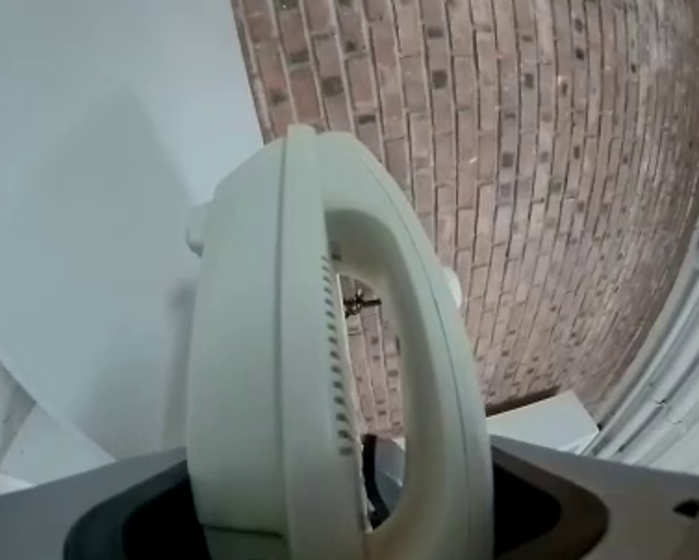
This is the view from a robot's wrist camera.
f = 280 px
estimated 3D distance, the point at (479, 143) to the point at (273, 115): 19 inches
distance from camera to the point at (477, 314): 35 inches
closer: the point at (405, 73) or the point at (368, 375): the point at (405, 73)
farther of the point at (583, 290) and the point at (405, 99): the point at (583, 290)
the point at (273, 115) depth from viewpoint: 21 inches
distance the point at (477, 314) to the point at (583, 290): 18 inches
